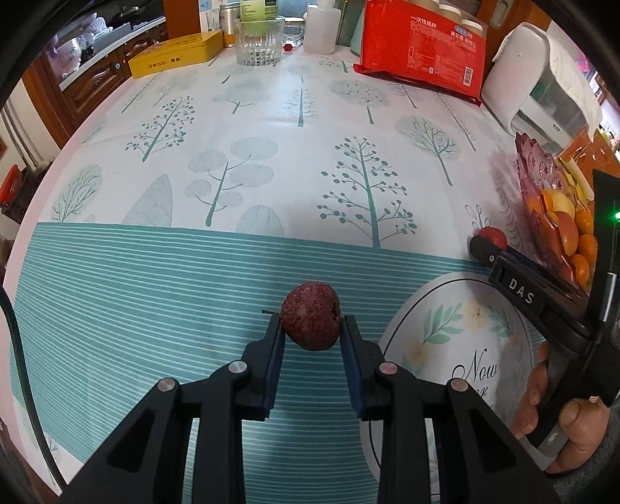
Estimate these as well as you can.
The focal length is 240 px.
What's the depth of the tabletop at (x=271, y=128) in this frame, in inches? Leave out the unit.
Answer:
8.4
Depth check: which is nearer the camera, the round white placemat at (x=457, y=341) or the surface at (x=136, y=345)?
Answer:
surface at (x=136, y=345)
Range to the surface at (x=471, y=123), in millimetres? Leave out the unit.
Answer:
292
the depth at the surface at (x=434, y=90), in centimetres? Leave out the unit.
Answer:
32.0
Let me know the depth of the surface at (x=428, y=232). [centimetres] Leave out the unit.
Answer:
18.6
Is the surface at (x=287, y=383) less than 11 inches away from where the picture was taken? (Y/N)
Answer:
Y
